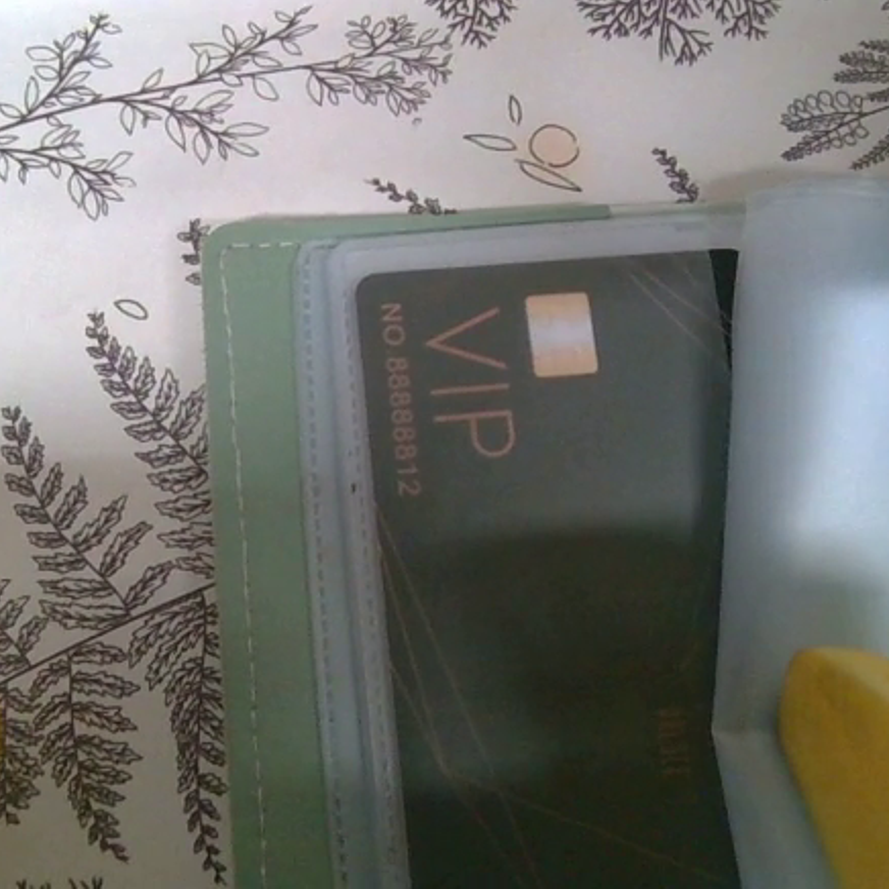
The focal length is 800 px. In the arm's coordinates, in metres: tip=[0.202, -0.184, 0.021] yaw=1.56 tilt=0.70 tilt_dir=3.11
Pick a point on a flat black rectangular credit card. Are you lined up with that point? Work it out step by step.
Flat black rectangular credit card: pixel (571, 584)
Where the gripper would land if lowered vertically: (386, 689)
Error right in the picture ≈ 0.023 m
Error up in the picture ≈ 0.012 m
Picture right, in the arm's axes = (cos(yaw), sin(yaw)) = (cos(1.56), sin(1.56)) = (0.011, 1.000)
Picture up, in the arm's axes = (-sin(yaw), cos(yaw)) = (-1.000, 0.011)
Move = error right · picture right + error up · picture up = 0.023 · (0.011, 1.000) + 0.012 · (-1.000, 0.011) = (-0.012, 0.023) m
Target = tip + move = (0.202, -0.184) + (-0.012, 0.023) = (0.190, -0.161) m
Distance to move = √((-0.012)² + 0.023²) = 0.026 m
Lined up (within 0.02 m)? 0.026 ≥ 0.02, so no
